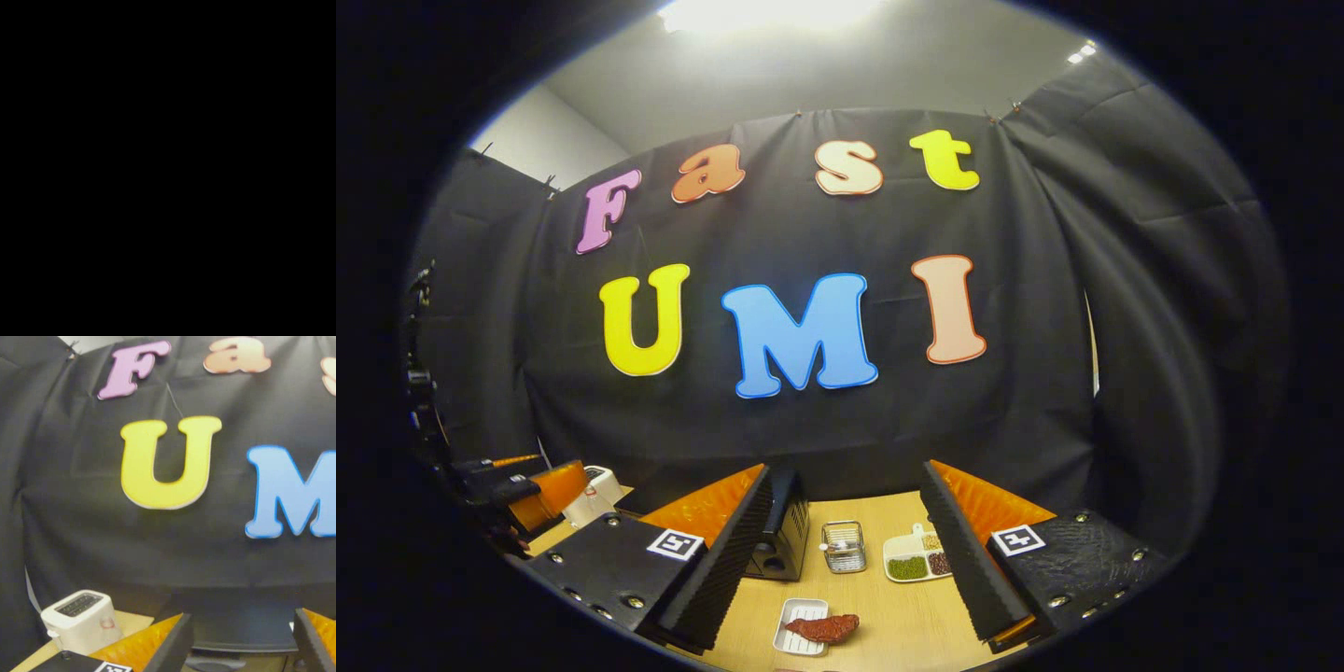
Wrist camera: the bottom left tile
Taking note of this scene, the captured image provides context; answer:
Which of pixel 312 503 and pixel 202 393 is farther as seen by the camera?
pixel 202 393

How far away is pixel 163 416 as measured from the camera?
738 millimetres

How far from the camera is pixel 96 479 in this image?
0.790 metres

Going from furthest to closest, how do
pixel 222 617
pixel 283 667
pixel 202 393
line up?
pixel 202 393 > pixel 222 617 > pixel 283 667

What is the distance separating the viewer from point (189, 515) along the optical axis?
0.694 metres

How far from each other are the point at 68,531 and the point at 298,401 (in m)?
0.984

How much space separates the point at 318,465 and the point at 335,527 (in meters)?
0.233

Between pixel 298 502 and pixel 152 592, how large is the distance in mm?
603

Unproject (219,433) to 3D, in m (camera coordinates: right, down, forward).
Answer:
(0.151, -0.256, 0.674)

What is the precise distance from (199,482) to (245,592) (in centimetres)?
40.2

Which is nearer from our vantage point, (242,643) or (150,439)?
(242,643)

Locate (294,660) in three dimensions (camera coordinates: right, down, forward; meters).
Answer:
(0.196, 0.325, 0.264)

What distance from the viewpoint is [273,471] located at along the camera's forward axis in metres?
0.614

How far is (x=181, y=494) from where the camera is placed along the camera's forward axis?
69.6 centimetres

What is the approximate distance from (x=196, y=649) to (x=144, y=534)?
18.17 inches

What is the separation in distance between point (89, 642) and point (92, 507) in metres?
0.504

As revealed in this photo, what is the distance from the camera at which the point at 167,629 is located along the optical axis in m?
0.120

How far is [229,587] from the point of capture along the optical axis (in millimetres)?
661

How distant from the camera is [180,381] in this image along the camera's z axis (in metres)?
0.719

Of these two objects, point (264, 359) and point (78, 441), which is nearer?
point (264, 359)

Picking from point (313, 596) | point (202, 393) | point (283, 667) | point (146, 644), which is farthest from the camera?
point (202, 393)

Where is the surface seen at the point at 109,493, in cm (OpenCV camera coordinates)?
(-20.7, -4.2, 77.1)

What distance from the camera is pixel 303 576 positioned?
58.4cm
